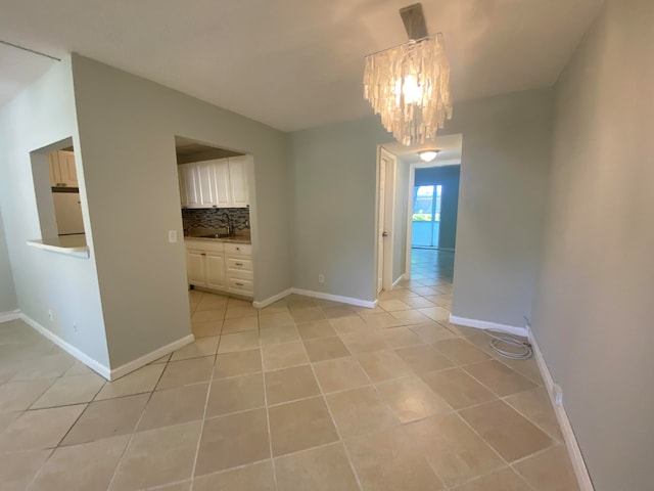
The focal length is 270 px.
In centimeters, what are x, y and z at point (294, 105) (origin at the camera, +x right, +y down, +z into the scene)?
(-34, -146, 280)

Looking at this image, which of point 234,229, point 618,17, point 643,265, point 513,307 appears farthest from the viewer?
point 234,229

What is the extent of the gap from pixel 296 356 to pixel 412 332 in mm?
1271

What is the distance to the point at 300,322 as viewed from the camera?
3182 millimetres

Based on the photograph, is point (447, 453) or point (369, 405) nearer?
point (447, 453)

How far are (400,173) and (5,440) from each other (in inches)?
186

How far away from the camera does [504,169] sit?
103 inches

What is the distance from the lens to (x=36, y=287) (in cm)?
280

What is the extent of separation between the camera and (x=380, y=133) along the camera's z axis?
3.16 meters

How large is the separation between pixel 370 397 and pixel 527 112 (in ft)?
9.35

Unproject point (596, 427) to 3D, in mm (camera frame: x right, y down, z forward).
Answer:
(1252, 843, 1243)

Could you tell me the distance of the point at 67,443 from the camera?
1584 mm

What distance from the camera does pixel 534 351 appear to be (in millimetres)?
2422

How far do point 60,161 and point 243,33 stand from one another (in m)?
3.37

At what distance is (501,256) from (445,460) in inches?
80.0

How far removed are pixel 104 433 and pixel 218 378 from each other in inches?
28.1

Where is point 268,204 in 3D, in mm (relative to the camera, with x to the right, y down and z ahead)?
(-799, -563, 3635)

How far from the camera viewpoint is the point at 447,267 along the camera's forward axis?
5.90 meters

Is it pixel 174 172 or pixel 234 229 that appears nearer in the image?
pixel 174 172

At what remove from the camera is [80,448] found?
1549 mm

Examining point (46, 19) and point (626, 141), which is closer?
point (626, 141)

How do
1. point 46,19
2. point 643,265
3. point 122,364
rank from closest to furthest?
point 643,265
point 46,19
point 122,364

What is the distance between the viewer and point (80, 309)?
224 cm
